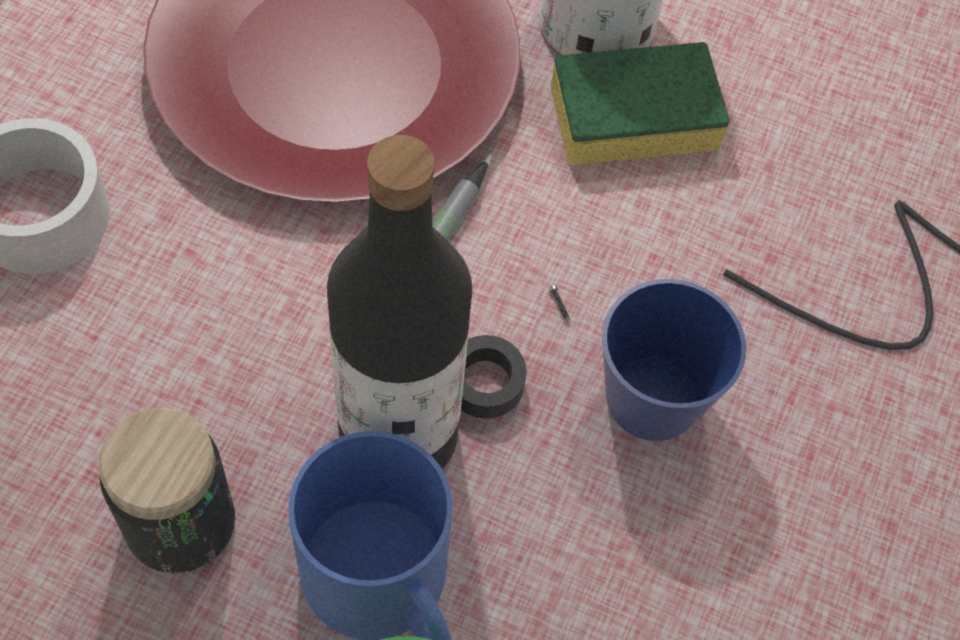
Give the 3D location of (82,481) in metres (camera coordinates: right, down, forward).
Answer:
(-0.245, 0.100, 0.875)

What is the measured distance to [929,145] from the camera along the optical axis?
1031mm

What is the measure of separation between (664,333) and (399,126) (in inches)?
9.79

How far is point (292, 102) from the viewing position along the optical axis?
101.4cm

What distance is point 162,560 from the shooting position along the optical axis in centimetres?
82.3

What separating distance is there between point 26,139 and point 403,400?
357mm

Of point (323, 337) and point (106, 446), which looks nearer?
point (106, 446)

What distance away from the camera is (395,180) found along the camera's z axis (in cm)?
63.2

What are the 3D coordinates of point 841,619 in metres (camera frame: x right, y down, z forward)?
(0.219, 0.182, 0.859)

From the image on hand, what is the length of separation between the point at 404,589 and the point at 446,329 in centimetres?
14.9

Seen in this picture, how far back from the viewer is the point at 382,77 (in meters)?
1.028

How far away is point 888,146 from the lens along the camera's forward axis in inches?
40.50

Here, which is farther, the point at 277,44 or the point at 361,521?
the point at 277,44

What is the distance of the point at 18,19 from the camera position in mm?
1040

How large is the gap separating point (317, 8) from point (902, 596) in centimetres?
58.4

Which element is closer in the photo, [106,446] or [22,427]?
[106,446]

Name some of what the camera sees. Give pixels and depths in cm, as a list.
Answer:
- cup [669,356]: 92.8 cm

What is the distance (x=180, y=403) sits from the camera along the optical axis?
2.962 feet
